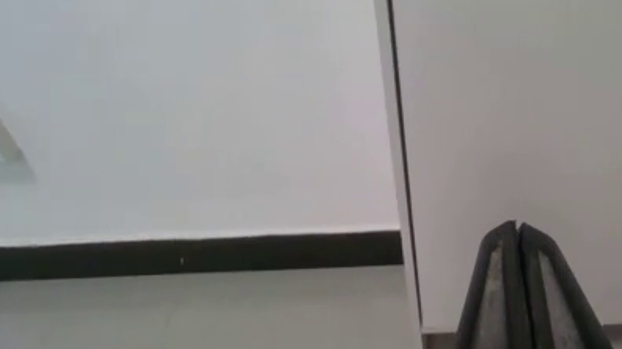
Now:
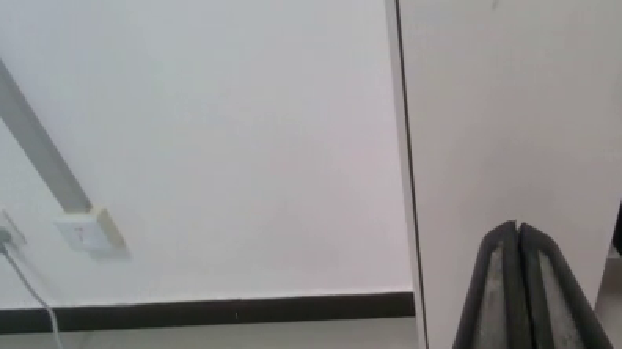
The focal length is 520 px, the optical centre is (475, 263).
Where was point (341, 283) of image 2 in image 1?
[312, 219]
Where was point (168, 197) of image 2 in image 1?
[73, 86]
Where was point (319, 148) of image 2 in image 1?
[272, 12]
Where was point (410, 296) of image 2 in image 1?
[399, 236]
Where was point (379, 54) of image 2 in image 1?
out of view
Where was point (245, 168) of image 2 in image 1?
[174, 44]
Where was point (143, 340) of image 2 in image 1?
[62, 292]
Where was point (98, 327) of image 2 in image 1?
[4, 277]
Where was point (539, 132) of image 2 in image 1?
out of view
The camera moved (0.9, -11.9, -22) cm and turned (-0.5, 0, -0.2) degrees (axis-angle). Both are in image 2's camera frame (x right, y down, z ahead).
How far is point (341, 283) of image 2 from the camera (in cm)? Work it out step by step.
Match in image 1: (312, 219)
Lens distortion: small
Corrected for the turn = (312, 219) rotated by (0.5, 0, 0.2) degrees = (312, 214)
Shift in y = 214 − 283 = -69 px
Pixels from centre = 214 − 263 = -49 px
Depth = (focal length × move down − pixels from centre × move ahead) ÷ shift = (520 × (-11.9) − (-49) × (-22)) ÷ (-69) = (-6188 − 1078) ÷ (-69) = -7266 ÷ (-69) = 105.3 cm
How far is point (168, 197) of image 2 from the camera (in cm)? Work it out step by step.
Match in image 1: (73, 86)
Lens distortion: small
Corrected for the turn = (73, 86) rotated by (0.5, 0, 0.2) degrees = (72, 80)
Shift in y = 80 − 197 = -117 px
Pixels from centre = 80 − 263 = -183 px
Depth = (focal length × move down − pixels from centre × move ahead) ÷ shift = (520 × (-11.9) − (-183) × (-22)) ÷ (-117) = (-6188 − 4026) ÷ (-117) = -10214 ÷ (-117) = 87.3 cm
